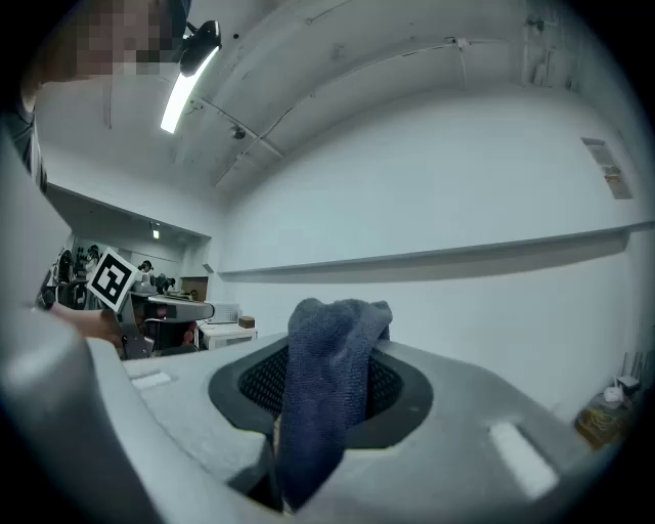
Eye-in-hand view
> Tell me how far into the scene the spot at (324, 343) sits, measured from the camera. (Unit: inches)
approximately 3 in
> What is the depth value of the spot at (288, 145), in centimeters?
approximately 187 cm
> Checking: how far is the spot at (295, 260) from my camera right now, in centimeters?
approximately 138 cm
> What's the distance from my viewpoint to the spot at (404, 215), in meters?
approximately 0.92 m
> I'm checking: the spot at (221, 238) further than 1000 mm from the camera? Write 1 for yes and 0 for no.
1
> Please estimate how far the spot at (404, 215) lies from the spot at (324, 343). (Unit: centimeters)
approximately 104 cm
